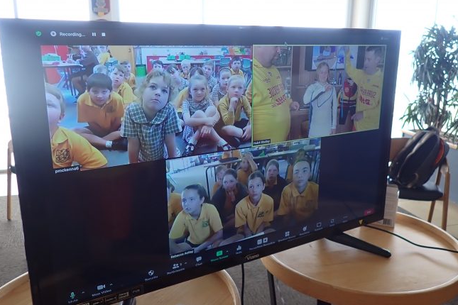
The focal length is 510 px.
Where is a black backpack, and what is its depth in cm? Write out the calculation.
Position in the image: (418, 159)
Endpoints: (396, 183), (439, 135)
Size in pixels = sqrt((439 - 396)^2 + (183 - 135)^2) = 64 px
True size ≈ 33.4 cm
Distance from the camera = focal length * true size / size in pixels = 510 * 33.4 / 64 = 266.2 cm
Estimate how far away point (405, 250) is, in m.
1.372
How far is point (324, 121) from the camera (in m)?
1.195
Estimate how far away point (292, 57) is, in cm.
111.6
